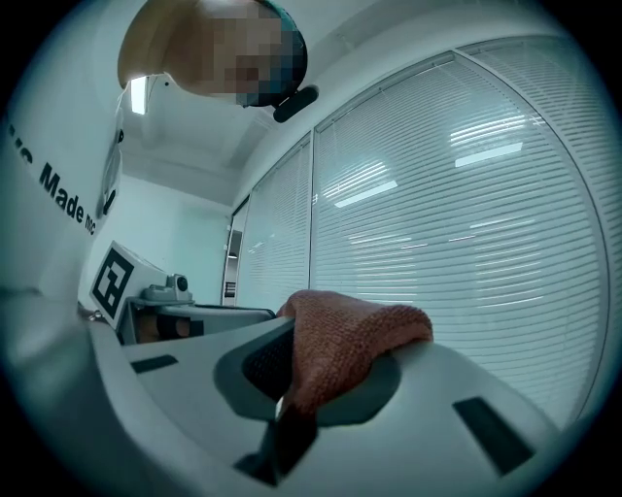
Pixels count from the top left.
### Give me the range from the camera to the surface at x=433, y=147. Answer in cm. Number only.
37.1

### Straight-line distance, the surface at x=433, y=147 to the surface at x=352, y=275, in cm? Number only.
57.0

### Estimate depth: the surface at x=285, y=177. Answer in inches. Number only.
44.5

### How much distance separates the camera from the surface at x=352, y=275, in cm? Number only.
54.6

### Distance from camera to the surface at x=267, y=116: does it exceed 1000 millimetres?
yep

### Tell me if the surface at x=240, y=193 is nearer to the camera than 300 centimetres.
yep

